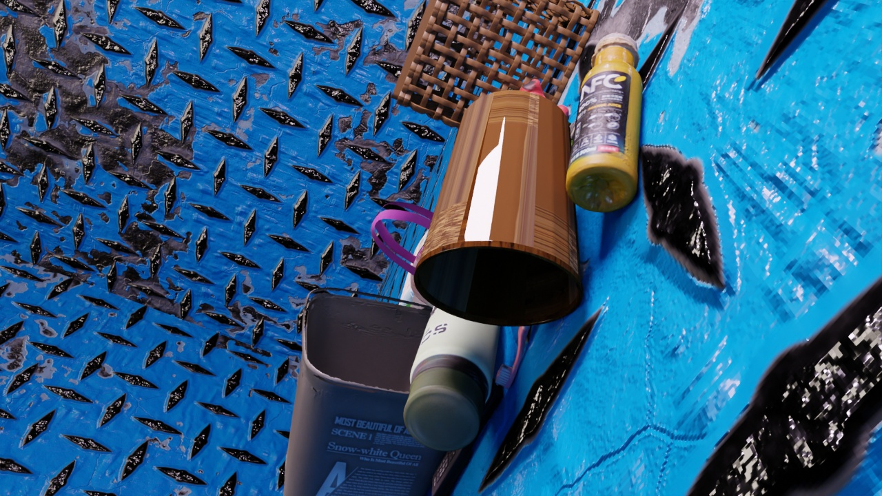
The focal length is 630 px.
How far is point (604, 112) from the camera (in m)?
0.505
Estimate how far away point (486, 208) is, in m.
0.472
